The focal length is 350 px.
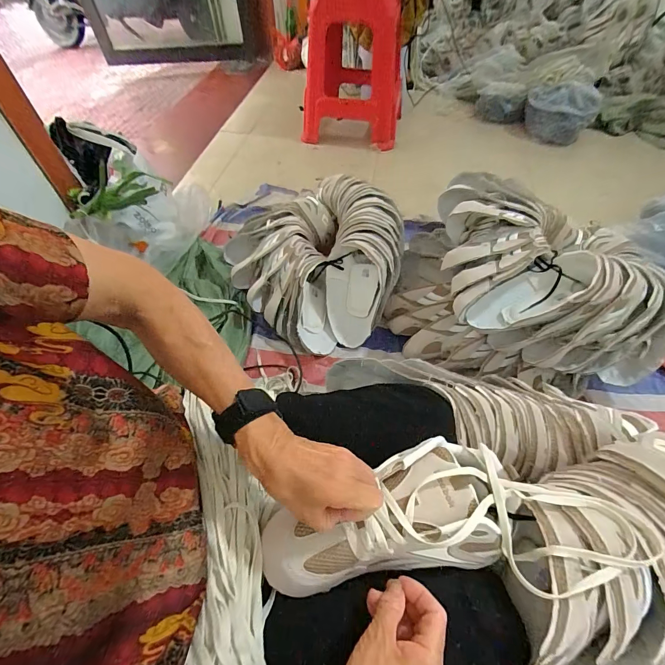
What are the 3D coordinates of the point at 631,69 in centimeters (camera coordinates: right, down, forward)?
(125.2, -109.9, 146.6)

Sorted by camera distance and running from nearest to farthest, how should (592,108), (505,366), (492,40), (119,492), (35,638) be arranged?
1. (35,638)
2. (119,492)
3. (505,366)
4. (592,108)
5. (492,40)

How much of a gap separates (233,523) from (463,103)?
194.3 cm

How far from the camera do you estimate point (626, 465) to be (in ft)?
1.251

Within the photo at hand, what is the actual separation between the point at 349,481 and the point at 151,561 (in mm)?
165

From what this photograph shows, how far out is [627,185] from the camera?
135.3cm

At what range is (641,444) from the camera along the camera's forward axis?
0.392 meters

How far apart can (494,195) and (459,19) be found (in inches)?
74.20

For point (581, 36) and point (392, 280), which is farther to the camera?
point (581, 36)

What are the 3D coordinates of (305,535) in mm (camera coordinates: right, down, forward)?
(-26, 190, 328)

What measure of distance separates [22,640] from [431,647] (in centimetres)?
26.0

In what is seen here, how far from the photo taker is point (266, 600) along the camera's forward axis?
1.066ft

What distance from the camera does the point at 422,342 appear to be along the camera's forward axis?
0.791 metres

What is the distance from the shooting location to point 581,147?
143.5 centimetres

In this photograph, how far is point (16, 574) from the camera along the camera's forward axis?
0.181m

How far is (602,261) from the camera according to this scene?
0.619m

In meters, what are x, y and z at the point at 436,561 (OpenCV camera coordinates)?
(0.101, 0.222, 0.340)

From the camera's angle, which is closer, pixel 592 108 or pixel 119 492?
pixel 119 492

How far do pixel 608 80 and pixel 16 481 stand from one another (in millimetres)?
2220

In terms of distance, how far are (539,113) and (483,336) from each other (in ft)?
4.150

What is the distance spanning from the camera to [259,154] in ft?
4.536

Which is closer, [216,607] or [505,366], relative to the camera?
[216,607]

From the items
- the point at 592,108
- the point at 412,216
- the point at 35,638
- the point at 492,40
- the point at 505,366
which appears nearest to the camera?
the point at 35,638
